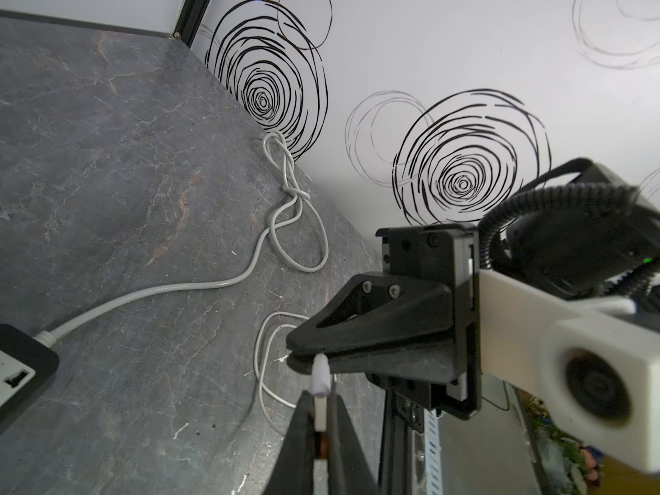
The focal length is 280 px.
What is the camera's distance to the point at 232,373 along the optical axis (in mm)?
296

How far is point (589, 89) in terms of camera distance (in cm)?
52.0

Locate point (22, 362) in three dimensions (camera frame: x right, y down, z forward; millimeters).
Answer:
(-202, 71, 172)

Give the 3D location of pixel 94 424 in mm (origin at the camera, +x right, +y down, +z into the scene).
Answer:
(-180, 126, 202)

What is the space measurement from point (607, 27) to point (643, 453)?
2.192 ft

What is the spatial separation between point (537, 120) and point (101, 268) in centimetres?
73.9

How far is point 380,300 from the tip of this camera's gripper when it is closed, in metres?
0.079

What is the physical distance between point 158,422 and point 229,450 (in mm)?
71

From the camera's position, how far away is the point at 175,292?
29.8 cm

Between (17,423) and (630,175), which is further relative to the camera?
(630,175)

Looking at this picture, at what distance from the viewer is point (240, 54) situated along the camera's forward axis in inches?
24.99

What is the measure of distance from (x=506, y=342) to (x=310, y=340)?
0.319ft

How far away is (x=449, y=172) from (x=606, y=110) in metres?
0.268

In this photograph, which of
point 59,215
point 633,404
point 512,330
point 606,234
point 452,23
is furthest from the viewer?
point 452,23

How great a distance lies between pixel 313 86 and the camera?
2.067 ft

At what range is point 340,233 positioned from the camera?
62.8cm

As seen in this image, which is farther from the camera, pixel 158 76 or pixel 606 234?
pixel 158 76

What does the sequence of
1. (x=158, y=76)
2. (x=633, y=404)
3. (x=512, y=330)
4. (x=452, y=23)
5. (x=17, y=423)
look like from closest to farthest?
(x=633, y=404)
(x=512, y=330)
(x=17, y=423)
(x=158, y=76)
(x=452, y=23)

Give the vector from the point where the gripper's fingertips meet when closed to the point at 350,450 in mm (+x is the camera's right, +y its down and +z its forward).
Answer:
(9, -5, -28)

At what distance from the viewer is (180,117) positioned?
45.6 centimetres

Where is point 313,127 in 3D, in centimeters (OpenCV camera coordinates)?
(-4.1, -27.0, 66.8)

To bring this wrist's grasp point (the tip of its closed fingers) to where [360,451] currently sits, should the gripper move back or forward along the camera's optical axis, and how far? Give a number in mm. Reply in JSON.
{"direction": "back", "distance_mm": 28}

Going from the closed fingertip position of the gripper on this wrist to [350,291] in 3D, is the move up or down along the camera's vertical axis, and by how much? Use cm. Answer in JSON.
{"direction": "up", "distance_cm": 2.7}

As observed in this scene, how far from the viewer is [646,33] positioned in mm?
470

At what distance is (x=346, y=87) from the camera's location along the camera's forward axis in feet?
2.020

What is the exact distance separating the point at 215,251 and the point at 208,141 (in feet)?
0.709

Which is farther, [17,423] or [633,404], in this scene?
[17,423]
